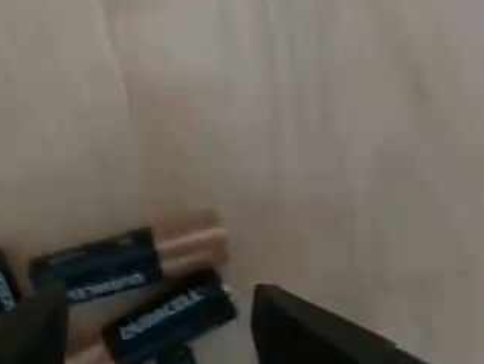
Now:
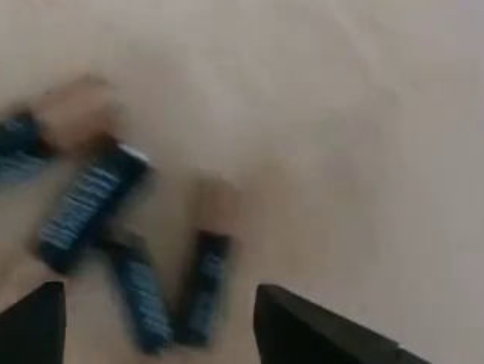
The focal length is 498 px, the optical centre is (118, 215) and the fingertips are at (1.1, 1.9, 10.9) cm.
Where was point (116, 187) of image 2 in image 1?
[195, 303]
